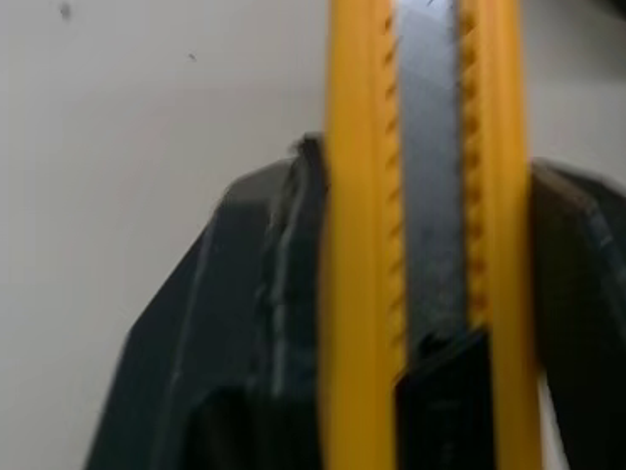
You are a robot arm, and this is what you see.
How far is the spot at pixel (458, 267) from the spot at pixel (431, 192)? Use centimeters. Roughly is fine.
About 1 cm apart.
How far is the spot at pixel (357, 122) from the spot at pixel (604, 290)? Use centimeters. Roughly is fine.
About 4 cm apart.
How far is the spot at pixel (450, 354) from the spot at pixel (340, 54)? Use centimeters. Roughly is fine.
About 5 cm apart.
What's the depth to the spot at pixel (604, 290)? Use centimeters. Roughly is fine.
It's roughly 6 cm from the lens.
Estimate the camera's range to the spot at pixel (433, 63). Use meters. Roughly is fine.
Approximately 0.10 m.
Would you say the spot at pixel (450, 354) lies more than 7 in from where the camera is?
no
